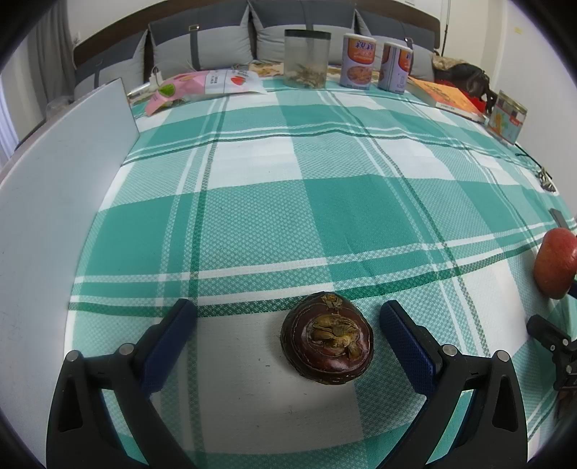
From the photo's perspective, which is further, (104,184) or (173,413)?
(104,184)

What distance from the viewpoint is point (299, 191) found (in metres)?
0.163

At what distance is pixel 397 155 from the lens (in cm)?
19.9

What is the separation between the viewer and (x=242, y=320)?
0.352 ft

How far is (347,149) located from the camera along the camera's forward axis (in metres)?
0.200

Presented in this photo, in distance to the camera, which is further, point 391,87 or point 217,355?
point 391,87

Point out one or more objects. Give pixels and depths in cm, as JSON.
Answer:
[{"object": "green-and-white checked cloth", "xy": [288, 201], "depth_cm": 15.6}]

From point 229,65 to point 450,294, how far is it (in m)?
1.227

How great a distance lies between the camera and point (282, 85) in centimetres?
34.5

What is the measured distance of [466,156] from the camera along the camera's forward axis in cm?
21.7

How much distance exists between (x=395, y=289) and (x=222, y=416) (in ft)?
0.375

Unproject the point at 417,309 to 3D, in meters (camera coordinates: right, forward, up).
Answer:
(0.076, 0.107, -0.041)

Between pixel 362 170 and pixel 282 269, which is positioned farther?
pixel 362 170

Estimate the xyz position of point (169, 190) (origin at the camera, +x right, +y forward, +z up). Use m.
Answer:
(-0.099, 0.168, 0.041)

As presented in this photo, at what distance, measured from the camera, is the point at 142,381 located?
51mm

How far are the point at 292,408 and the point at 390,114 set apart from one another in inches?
14.27

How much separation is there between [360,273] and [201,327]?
93 millimetres

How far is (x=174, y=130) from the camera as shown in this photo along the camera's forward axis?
24.1 cm
